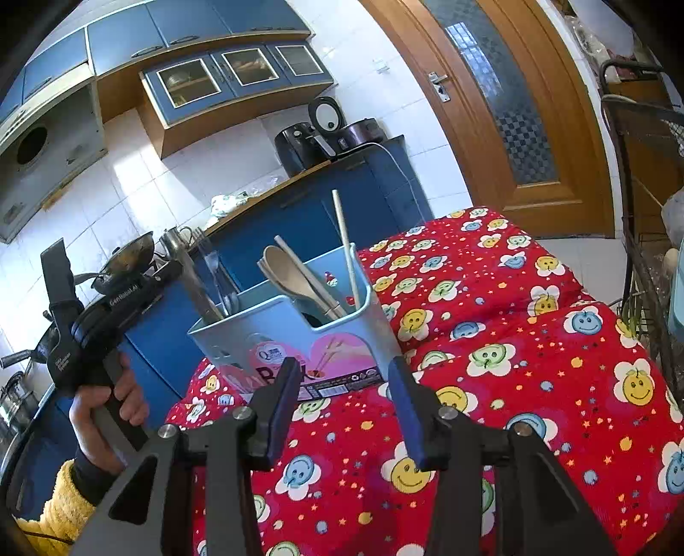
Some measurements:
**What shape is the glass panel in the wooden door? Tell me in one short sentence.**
It is a tall panel, longer than it is wide.

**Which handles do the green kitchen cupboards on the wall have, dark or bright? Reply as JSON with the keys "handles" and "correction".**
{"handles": "dark", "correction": "The wall cupboards are blue, not green."}

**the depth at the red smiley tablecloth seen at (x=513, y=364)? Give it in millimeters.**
155 millimeters or so.

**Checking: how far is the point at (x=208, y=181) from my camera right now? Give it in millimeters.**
The camera is 1135 millimeters from the point at (x=208, y=181).

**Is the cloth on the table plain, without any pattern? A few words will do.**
No, it's patterned.

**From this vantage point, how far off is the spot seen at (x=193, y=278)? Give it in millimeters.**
It's about 262 millimeters away.

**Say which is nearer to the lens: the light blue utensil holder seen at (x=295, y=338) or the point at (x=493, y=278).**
The light blue utensil holder seen at (x=295, y=338).

